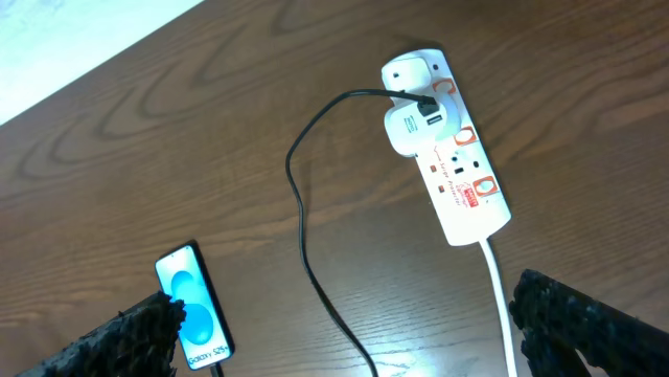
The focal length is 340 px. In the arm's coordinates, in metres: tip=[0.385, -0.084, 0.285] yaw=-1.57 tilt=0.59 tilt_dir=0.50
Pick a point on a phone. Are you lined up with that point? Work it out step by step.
Phone: pixel (205, 338)
Spot straight below the gripper: (413, 241)
Error right in the picture ~ -0.272 m
Error up in the picture ~ -0.137 m
Picture right, in the arm's axes = (cos(yaw), sin(yaw)) = (cos(-1.57), sin(-1.57)) = (0.001, -1.000)
Picture up, in the arm's axes = (-sin(yaw), cos(yaw)) = (1.000, 0.001)
Move = error right * picture right + error up * picture up = -0.272 * (0.001, -1.000) + (-0.137) * (1.000, 0.001) = (-0.137, 0.272) m
Target = tip + move = (0.385, -0.084) + (-0.137, 0.272) = (0.248, 0.188) m
Length of the move = sqrt((-0.137)**2 + 0.272**2) = 0.305 m
Lined up (within 0.02 m)? 0.305 >= 0.02, so no
